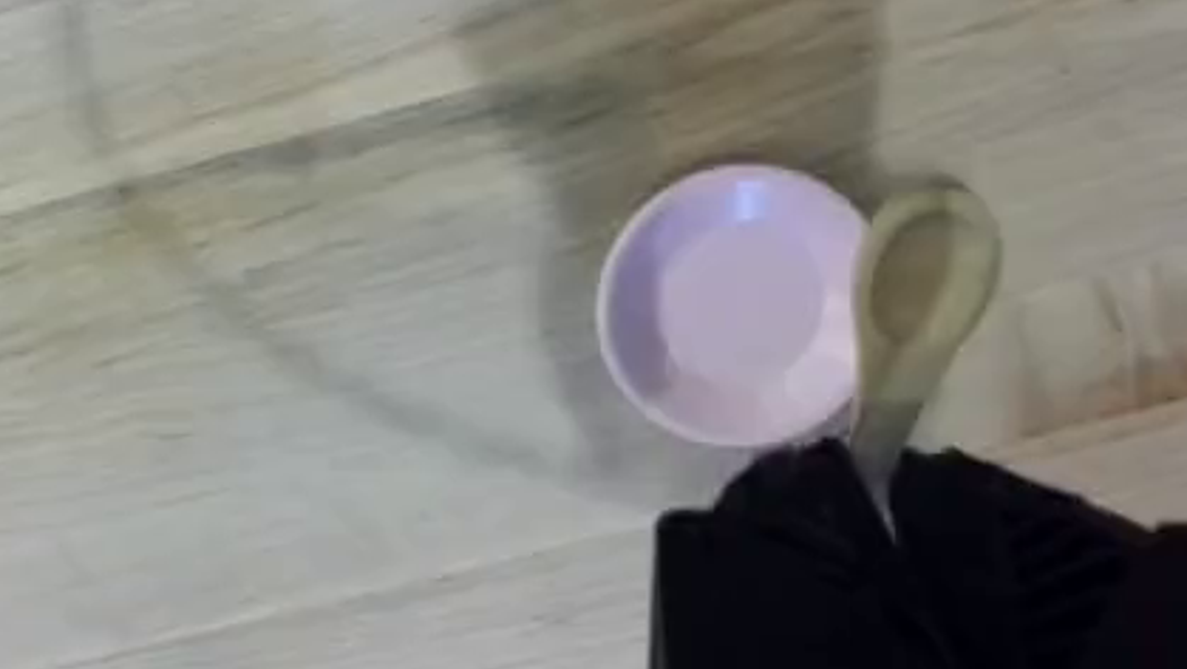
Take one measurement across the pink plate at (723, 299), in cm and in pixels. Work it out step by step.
Real size ~ 7.6 cm
Opposite edges: (721, 442), (736, 165)
Apparent size = sqrt((736 - 721)**2 + (442 - 165)**2) = 277 px
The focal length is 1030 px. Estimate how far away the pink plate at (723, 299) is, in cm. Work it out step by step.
Depth = focal length * real size / apparent size = 1030 * 7.6 / 277 = 28.3 cm
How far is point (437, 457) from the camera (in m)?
0.299
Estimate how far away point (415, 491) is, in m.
0.303
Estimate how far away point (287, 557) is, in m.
0.310
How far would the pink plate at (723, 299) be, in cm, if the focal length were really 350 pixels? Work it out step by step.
Depth = focal length * real size / apparent size = 350 * 7.6 / 277 = 9.6 cm
